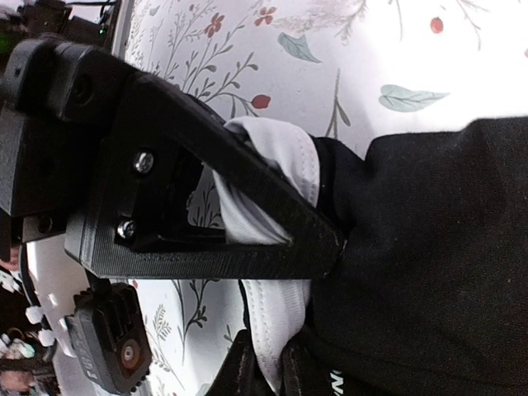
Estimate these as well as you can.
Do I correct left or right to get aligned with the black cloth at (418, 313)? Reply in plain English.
My answer: right.

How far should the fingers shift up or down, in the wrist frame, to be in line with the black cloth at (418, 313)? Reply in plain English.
You need 2.8 centimetres up.

